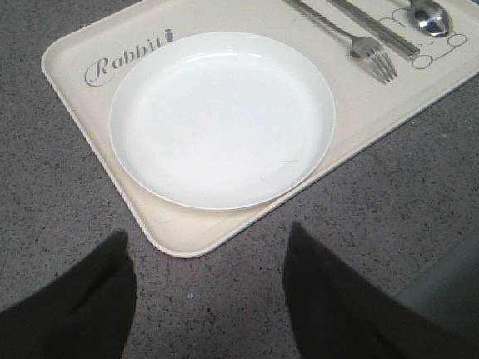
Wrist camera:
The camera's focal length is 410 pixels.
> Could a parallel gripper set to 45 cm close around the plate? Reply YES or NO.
YES.
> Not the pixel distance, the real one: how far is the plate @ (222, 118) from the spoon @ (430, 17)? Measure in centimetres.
22.8 cm.
